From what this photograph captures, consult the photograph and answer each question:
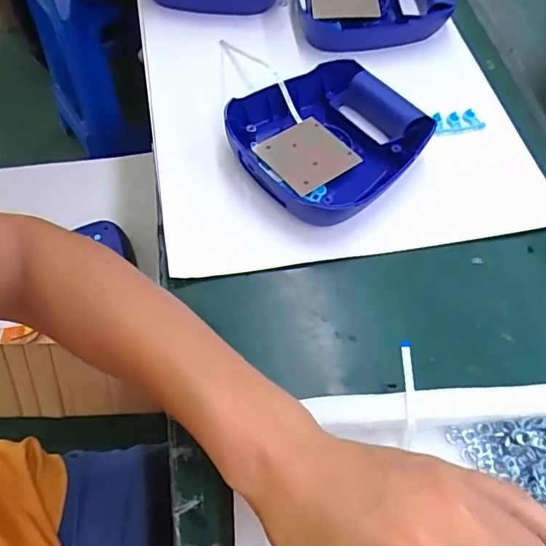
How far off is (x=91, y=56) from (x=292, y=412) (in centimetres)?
108.0

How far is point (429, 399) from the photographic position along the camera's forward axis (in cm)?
37.2

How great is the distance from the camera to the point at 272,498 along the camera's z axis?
10.43 inches

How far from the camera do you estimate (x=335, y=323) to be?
442 mm

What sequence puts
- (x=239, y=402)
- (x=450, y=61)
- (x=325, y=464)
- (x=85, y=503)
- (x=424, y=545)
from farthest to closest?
1. (x=450, y=61)
2. (x=85, y=503)
3. (x=239, y=402)
4. (x=325, y=464)
5. (x=424, y=545)

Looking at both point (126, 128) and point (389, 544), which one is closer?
point (389, 544)

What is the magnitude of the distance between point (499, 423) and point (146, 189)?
905mm

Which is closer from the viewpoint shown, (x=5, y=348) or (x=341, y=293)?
(x=341, y=293)

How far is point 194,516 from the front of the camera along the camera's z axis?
0.36 m

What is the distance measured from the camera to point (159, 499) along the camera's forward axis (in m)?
0.52

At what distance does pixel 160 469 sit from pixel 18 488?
0.440 ft

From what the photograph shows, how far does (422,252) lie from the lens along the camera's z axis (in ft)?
1.58

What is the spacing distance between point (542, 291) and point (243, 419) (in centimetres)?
31.2

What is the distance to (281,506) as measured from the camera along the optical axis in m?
0.26

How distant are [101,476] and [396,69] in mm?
582

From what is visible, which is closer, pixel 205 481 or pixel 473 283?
pixel 205 481

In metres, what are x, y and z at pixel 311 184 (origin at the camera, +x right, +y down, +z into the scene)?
(0.035, -0.082, 0.487)

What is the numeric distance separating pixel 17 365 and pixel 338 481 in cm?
77.9

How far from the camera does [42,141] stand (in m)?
1.56

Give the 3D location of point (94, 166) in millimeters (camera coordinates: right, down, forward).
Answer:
(-379, -225, 1076)

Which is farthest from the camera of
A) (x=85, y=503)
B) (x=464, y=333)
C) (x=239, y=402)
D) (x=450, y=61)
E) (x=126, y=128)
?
(x=126, y=128)

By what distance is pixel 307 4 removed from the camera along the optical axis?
63.8 centimetres

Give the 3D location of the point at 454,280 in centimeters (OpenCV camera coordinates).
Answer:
(15.8, 0.7, 46.5)
